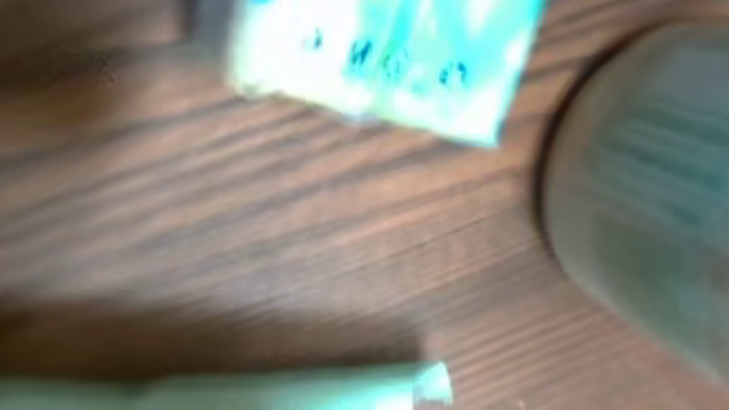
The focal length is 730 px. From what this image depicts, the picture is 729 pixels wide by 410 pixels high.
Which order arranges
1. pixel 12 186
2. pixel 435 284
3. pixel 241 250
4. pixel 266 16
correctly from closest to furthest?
pixel 266 16, pixel 12 186, pixel 241 250, pixel 435 284

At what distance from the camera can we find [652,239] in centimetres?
13.5

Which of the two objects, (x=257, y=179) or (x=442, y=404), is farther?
(x=442, y=404)

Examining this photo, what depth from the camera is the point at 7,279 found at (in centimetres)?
12.6

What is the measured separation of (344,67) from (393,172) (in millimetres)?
45

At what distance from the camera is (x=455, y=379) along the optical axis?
0.574 ft

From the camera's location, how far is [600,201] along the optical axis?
0.483ft

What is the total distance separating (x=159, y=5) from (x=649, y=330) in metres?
0.11

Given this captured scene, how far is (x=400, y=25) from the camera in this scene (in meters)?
0.11

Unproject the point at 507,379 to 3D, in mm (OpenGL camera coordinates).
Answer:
(35, -44, -181)

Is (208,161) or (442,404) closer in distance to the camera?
(208,161)

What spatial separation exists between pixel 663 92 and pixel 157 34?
92 mm

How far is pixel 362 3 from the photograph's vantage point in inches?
4.14

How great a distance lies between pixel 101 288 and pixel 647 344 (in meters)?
0.14

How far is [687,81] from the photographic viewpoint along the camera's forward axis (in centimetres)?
13.8

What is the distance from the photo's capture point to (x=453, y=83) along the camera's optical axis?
0.12 metres

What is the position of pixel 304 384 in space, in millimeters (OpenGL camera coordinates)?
(-12, -35, -139)

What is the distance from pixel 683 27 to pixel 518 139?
39 millimetres

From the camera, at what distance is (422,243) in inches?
6.21

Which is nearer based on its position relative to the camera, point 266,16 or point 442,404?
point 266,16

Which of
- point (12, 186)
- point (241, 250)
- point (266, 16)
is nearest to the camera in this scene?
point (266, 16)

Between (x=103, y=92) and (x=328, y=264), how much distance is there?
56mm

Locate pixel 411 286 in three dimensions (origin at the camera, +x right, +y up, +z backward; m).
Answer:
(0.010, -0.018, -0.161)
